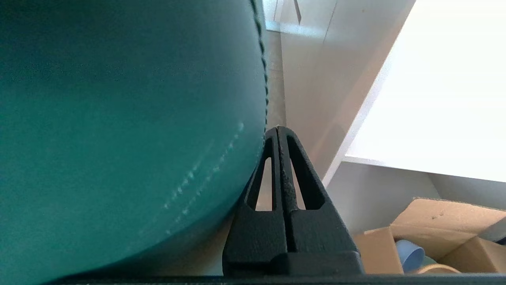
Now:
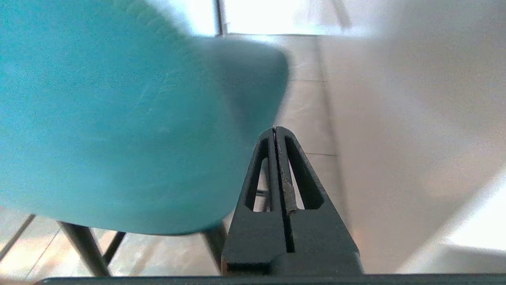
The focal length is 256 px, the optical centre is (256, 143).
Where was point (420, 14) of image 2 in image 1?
[345, 7]
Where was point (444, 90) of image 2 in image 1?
[350, 57]
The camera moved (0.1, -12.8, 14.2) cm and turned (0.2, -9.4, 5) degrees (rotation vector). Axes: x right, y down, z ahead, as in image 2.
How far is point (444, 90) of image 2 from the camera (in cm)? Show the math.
Match in image 1: (350, 57)
Lens distortion: small
Without the rotation = (350, 57) rotated by (-0.2, 9.4, -5) degrees = (392, 41)
Disparity in x = 392 - 444 = -52 px
Pixels from centre = 392 - 256 = 136 px
Depth = (focal length * move right - pixels from centre * move ahead) / disparity = (256 * 0.1 - 136 * 14.2) / (-52) = (25.6 - 1931.2) / (-52) = -1905.6 / (-52) = 36.6 cm
